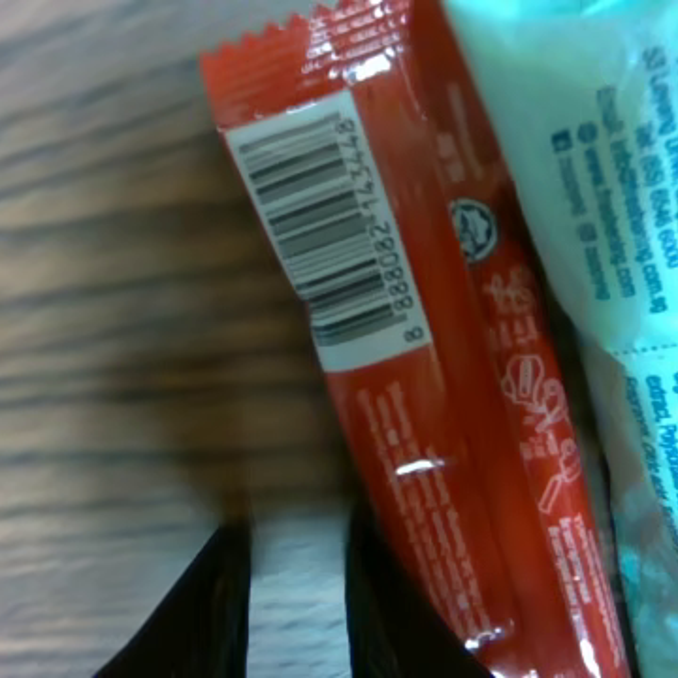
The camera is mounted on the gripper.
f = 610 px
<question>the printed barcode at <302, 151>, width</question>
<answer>Looks like 0.014 metres.</answer>
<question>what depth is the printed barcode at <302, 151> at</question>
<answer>0.069 metres from the camera.</answer>
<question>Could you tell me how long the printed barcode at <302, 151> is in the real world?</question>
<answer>Maybe 0.031 metres.</answer>
